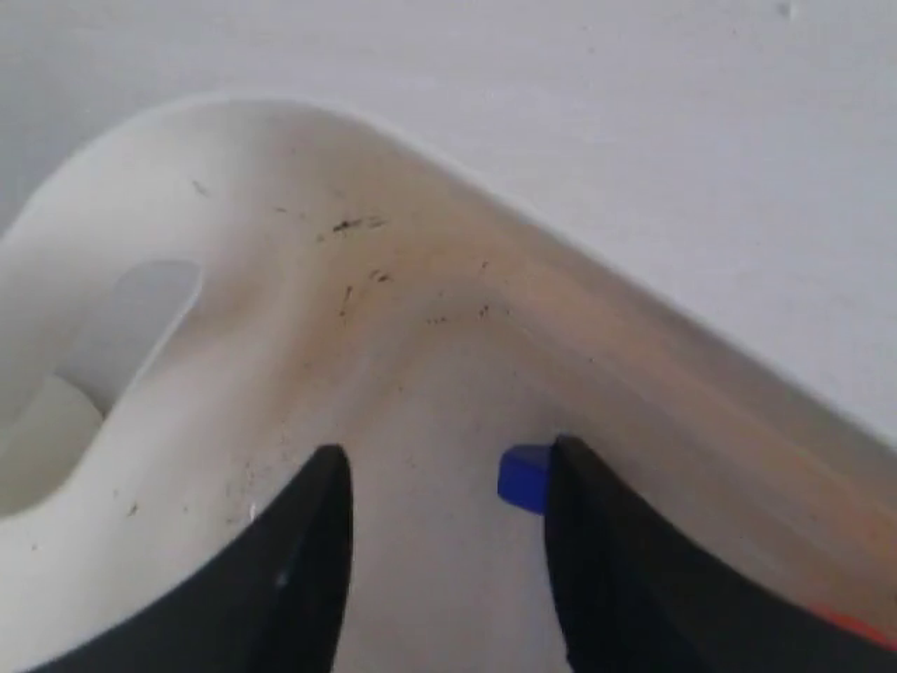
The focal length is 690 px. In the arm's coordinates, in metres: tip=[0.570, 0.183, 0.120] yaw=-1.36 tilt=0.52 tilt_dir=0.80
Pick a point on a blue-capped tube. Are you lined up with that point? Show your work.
Blue-capped tube: at (523, 480)
Going straight down, the gripper lands at: (549, 432)
Offset right in the picture ≈ -0.008 m
Offset up in the picture ≈ -0.016 m
Picture right, in the arm's axes = (cos(yaw), sin(yaw)) = (cos(-1.36), sin(-1.36)) = (0.209, -0.978)
Picture up, in the arm's axes = (-sin(yaw), cos(yaw)) = (0.978, 0.209)
Move = offset right × picture right + offset up × picture up = -0.008 × (0.209, -0.978) + (-0.016) × (0.978, 0.209) = (-0.017, 0.004) m
New position = tip + move = (0.570, 0.183) + (-0.017, 0.004) = (0.553, 0.187) m
Distance to move = √((-0.017)² + 0.004²) = 0.017 m
Lined up (within 0.02 m)? 0.017 < 0.02, so yes
